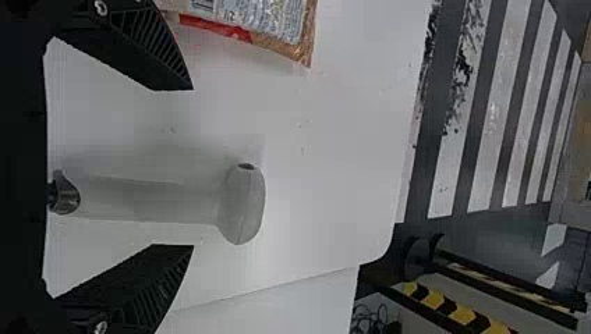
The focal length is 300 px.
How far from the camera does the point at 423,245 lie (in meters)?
2.16

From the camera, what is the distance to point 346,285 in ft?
1.74

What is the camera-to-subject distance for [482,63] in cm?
241.2

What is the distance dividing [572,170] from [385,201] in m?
6.37

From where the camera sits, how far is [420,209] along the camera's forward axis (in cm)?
213.3

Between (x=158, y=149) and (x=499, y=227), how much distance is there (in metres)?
4.00

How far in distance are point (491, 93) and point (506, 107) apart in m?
0.46

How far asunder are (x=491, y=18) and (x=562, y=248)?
6.49 metres

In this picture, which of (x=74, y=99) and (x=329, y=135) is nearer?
(x=74, y=99)

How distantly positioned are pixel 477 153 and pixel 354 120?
8.734 feet

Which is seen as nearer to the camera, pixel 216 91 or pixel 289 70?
pixel 216 91

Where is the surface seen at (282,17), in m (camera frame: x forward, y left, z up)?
(0.270, 0.016, 0.133)

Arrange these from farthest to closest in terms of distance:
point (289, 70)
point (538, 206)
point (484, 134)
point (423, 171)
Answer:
point (538, 206) → point (484, 134) → point (423, 171) → point (289, 70)

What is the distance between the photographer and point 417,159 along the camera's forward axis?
2005mm

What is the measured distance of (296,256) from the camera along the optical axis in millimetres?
385

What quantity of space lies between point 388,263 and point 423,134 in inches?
34.79

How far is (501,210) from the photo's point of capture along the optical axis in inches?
131.47

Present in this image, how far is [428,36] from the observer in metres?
1.85

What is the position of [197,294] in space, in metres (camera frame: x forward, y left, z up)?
(0.305, 0.104, -0.131)

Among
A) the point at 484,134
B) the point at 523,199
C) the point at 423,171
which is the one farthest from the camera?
the point at 523,199

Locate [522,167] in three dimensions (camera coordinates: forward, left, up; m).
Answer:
(3.559, -2.629, -0.024)

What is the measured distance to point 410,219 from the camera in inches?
81.46

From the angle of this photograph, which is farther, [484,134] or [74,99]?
[484,134]
